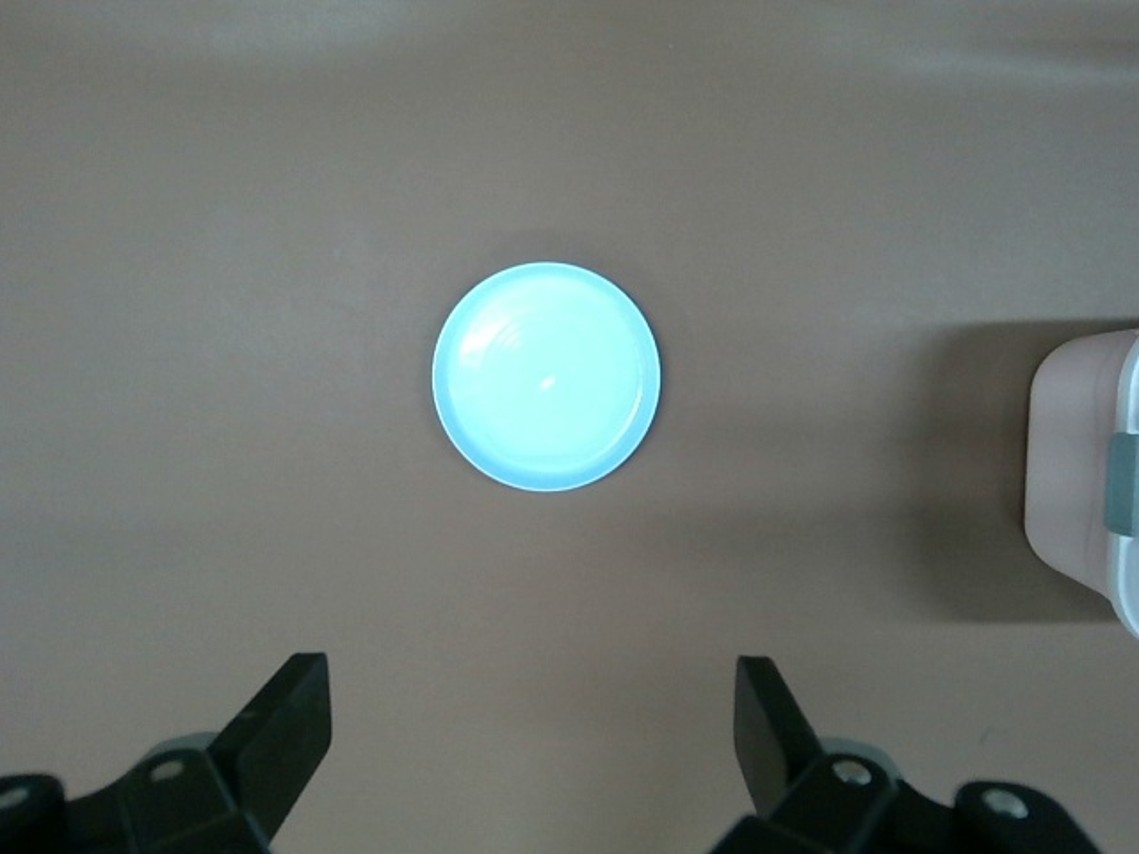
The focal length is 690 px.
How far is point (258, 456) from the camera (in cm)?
58.7
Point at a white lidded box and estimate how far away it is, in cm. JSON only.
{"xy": [1086, 463], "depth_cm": 48.4}
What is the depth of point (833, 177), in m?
0.561
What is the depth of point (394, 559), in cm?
59.5
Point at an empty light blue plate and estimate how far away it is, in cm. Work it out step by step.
Position in the image: (547, 374)
Edges: (431, 377), (661, 377)
Size in the image = 661 - 431 = 230 px
Real size: about 18.7 cm
Distance = focal length * real size / size in the image = 690 * 18.7 / 230 = 56.1 cm
